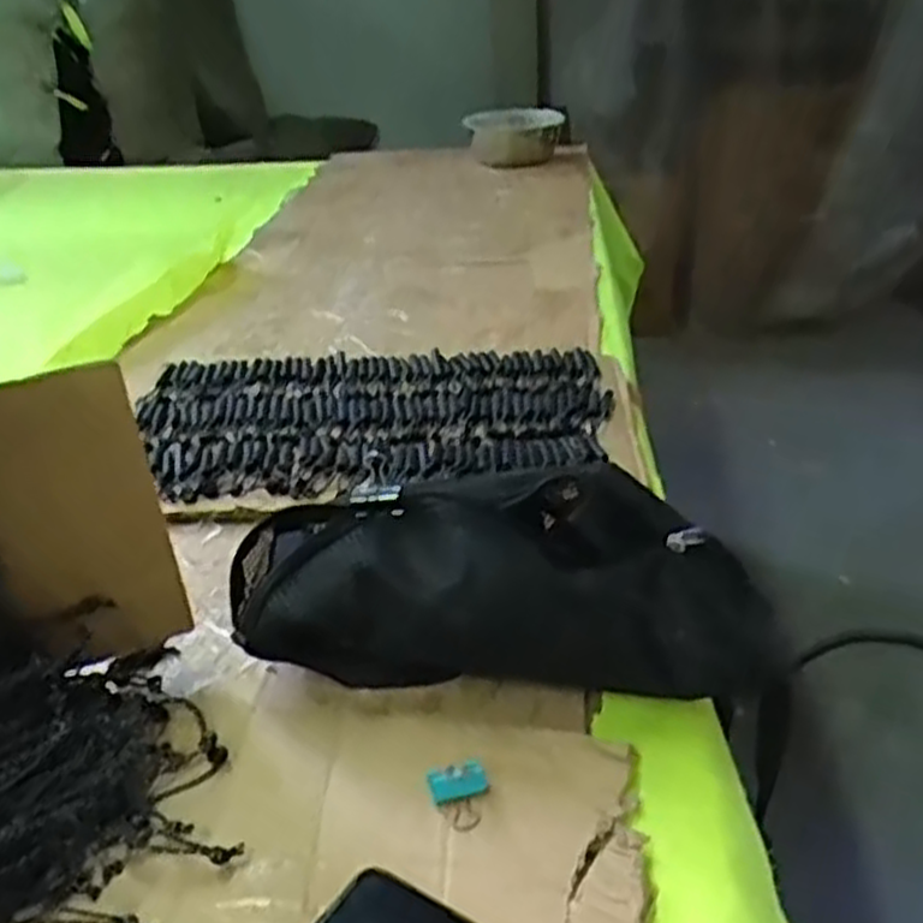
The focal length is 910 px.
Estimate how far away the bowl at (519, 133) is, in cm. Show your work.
Edges: (461, 124), (565, 119)
Actual size: about 18.6 cm
Apparent size = sqrt((565 - 461)^2 + (124 - 119)^2) = 104 px
Distance = focal length * actual size / apparent size = 910 * 18.6 / 104 = 162.8 cm
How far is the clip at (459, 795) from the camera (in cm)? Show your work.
Edges: (467, 760), (467, 831)
Actual size: about 3.2 cm
Apparent size = 831 - 760 = 71 px
Distance = focal length * actual size / apparent size = 910 * 3.2 / 71 = 41.0 cm
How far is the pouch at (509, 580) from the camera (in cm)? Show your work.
Edges: (231, 584), (769, 605)
Actual size: about 28.2 cm
Apparent size = sqrt((769 - 231)^2 + (605 - 584)^2) = 538 px
Distance = focal length * actual size / apparent size = 910 * 28.2 / 538 = 47.7 cm
